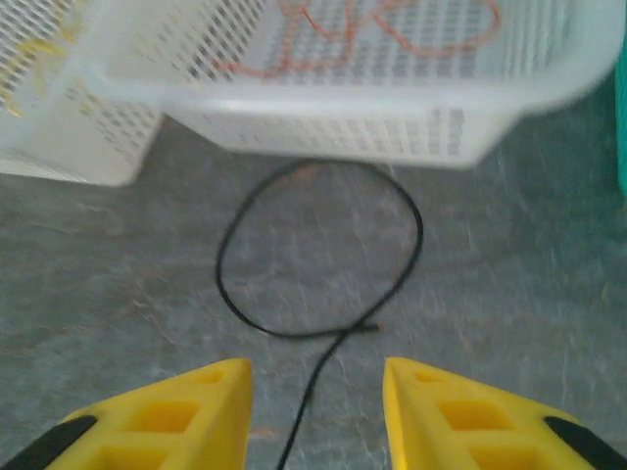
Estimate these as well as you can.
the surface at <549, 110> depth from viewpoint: 25.0 centimetres
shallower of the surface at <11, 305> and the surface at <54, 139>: The surface at <54, 139>
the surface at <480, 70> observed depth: 26.7 centimetres
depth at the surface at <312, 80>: 30.3 centimetres
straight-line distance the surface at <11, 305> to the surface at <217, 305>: 17.8 centimetres
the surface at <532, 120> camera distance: 24.9 centimetres
